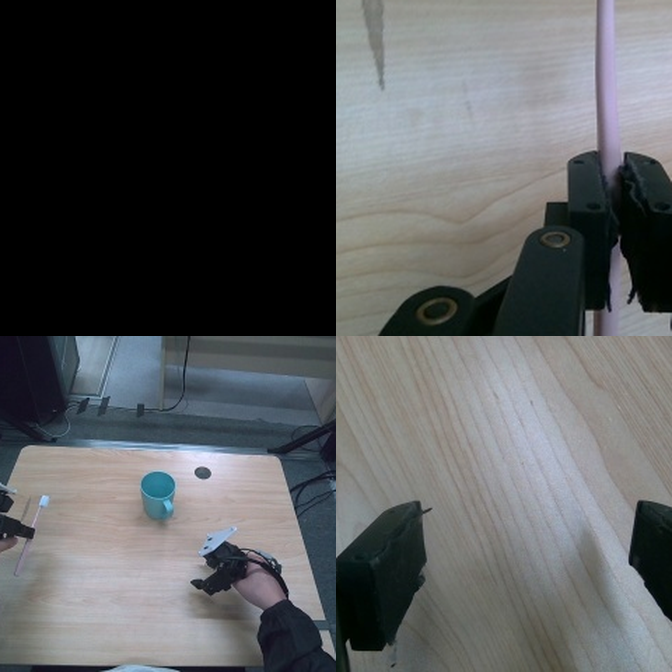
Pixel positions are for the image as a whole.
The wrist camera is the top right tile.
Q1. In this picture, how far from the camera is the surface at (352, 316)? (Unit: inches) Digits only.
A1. 6.6

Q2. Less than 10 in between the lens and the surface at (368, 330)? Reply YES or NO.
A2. YES

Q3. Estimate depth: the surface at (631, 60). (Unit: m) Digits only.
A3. 0.176

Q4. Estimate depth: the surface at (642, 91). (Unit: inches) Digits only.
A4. 6.9

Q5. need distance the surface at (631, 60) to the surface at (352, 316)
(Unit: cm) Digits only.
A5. 17.4

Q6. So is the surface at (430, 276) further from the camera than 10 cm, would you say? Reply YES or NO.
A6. YES

